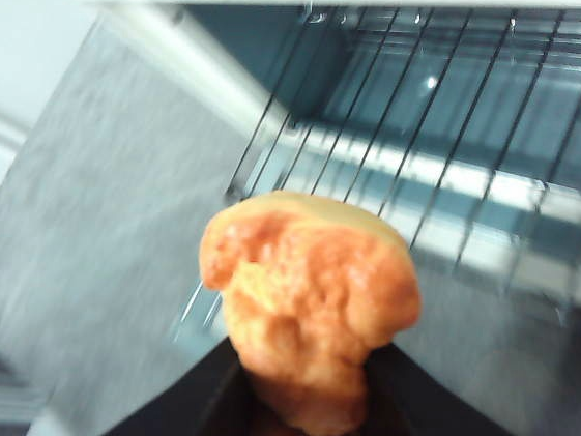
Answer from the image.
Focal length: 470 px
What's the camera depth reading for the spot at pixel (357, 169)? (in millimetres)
Approximately 348 mm.
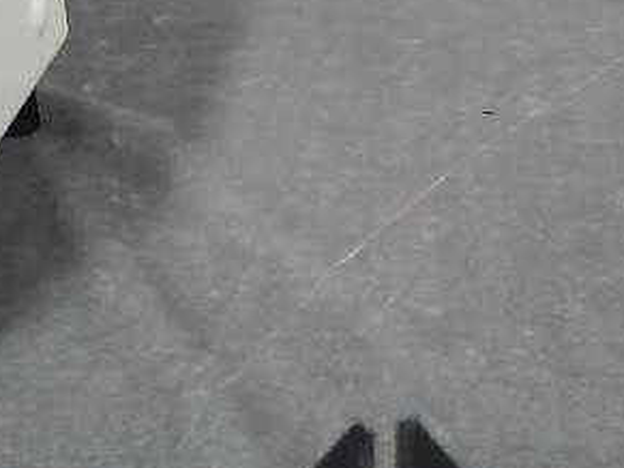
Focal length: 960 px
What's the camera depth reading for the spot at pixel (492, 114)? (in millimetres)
Approximately 444 mm.
